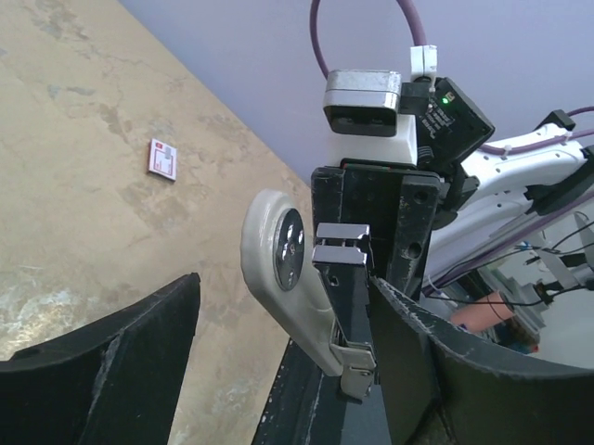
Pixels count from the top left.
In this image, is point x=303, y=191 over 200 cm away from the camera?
No
